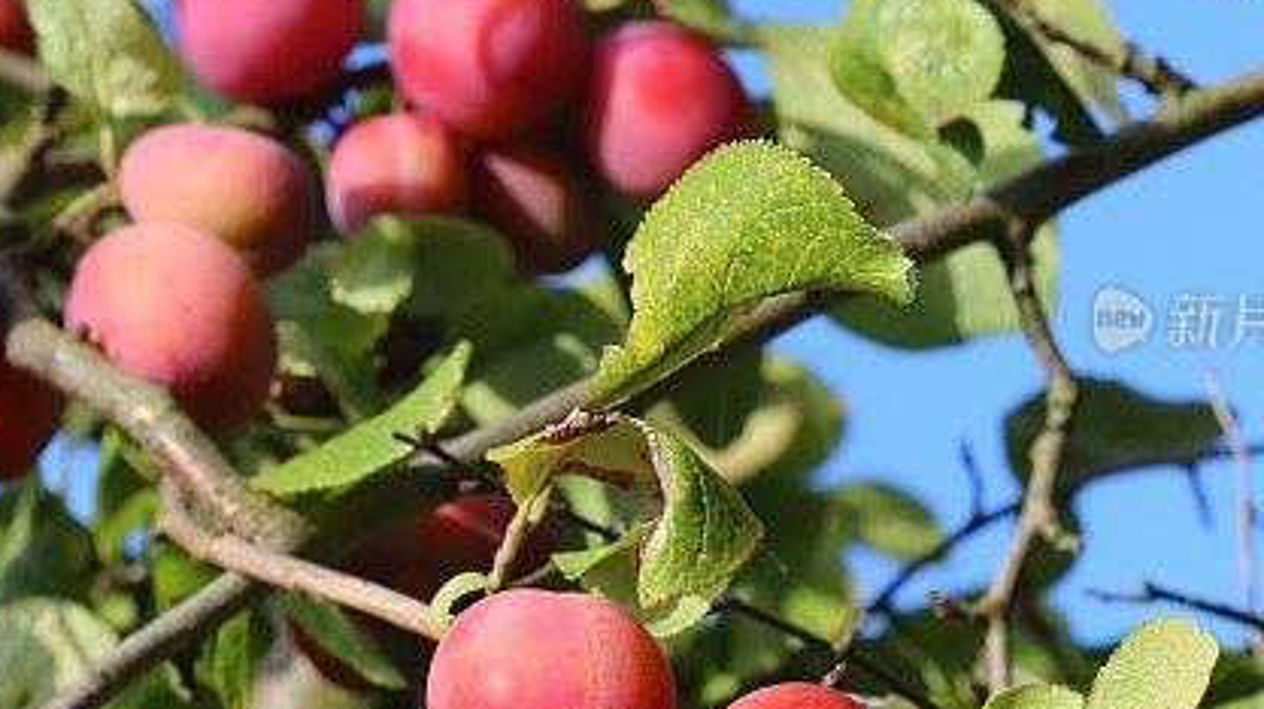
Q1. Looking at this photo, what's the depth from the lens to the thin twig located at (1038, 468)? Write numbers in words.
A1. seventy-seven centimetres

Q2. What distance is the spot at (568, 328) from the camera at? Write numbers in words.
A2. eighty-one centimetres

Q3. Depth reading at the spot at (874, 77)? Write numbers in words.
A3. seventy-four centimetres

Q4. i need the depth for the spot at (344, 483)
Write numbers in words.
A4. sixty-three centimetres

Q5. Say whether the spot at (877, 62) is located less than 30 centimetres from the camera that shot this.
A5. no

